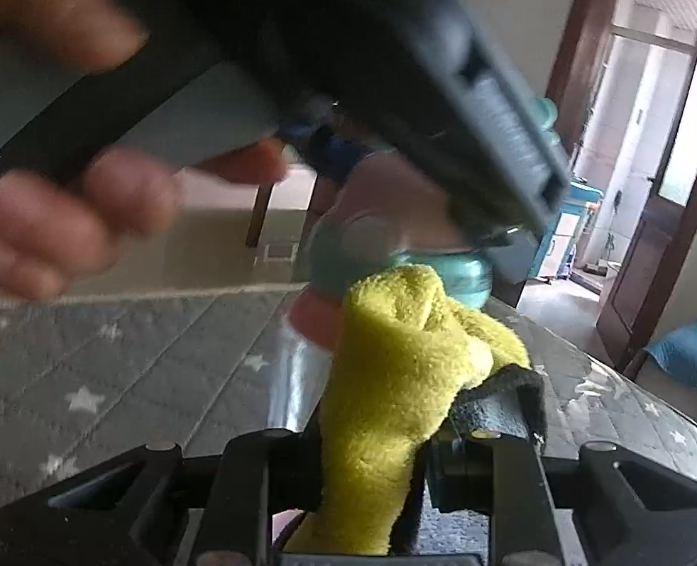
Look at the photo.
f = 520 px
The camera's distance to the point at (658, 40) comes out to 3.4 meters.
Of the point at (638, 355) and the point at (590, 273), the more remote from the camera is the point at (590, 273).
Between the point at (294, 268) and the point at (198, 198), the object deeper in the scene is the point at (198, 198).
